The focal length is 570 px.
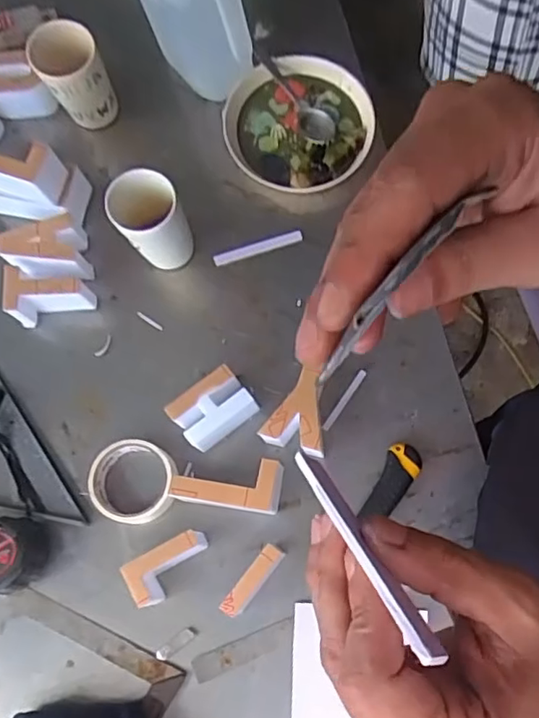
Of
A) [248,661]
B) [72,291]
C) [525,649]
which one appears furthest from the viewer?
[72,291]

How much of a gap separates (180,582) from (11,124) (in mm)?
615

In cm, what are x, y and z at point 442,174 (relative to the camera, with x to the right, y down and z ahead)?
(5.1, -4.8, 16.8)

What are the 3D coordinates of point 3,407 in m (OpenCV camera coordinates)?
(-0.292, 0.074, 0.728)

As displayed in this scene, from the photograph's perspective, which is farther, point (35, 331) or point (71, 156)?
point (71, 156)

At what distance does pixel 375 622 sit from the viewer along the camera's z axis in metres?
0.159

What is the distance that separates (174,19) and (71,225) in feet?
0.842

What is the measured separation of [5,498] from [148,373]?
0.209 metres

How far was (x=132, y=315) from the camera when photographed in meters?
0.753

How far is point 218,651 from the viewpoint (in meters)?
0.585

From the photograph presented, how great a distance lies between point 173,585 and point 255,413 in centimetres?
21.3

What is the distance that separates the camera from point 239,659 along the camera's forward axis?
1.895 feet

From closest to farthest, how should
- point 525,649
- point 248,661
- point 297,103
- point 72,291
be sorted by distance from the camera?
point 525,649, point 248,661, point 72,291, point 297,103

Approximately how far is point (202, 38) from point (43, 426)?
0.478 meters

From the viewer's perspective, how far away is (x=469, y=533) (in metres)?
0.582

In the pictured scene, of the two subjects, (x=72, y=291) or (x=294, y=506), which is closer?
(x=294, y=506)

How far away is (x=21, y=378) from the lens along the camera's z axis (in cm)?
74.5

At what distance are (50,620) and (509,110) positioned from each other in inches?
25.98

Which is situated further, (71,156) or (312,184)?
(71,156)

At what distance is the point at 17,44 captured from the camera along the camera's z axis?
35.86 inches

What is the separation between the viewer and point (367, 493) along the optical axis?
60.8 cm

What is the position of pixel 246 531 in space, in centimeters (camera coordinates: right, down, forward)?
(-2.2, 20.4, 63.4)

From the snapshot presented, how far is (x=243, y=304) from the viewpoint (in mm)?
724
